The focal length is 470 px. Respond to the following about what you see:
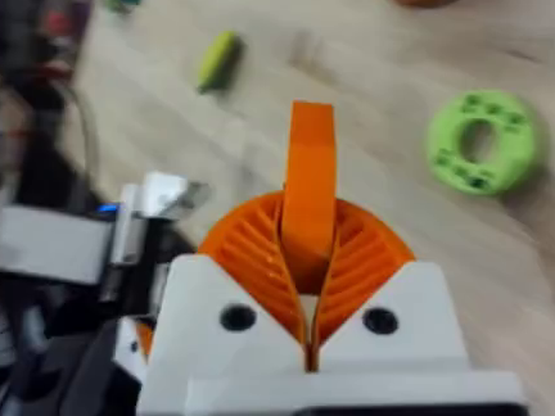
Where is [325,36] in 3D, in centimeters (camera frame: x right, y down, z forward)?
(5.5, -19.7, 53.3)

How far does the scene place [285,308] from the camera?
0.407 feet

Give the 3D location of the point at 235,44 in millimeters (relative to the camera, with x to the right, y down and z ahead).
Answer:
(-57, -226, 645)

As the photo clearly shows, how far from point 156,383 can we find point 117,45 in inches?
35.58

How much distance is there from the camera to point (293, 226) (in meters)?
0.149

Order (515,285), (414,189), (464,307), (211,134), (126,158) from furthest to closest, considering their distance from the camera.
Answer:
(126,158)
(211,134)
(414,189)
(464,307)
(515,285)

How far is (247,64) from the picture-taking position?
62.5 cm

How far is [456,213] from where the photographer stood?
41.0 centimetres

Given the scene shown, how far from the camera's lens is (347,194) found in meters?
0.495

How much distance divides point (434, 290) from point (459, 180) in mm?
296

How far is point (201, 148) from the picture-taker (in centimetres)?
68.3

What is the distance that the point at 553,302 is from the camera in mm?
352

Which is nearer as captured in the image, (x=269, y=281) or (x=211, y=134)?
(x=269, y=281)

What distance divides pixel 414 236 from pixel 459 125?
0.110 meters

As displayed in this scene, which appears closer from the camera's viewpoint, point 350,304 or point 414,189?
point 350,304

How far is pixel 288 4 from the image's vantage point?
57.9 cm

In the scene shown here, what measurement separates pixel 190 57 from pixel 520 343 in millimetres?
587

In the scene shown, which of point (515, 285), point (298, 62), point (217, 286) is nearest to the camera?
point (217, 286)

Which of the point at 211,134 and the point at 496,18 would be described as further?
the point at 211,134

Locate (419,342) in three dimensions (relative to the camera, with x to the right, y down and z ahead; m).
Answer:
(0.032, 0.030, 0.105)

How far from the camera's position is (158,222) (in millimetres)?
441

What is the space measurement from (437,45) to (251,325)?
1.305ft

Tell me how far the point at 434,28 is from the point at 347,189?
0.178 metres
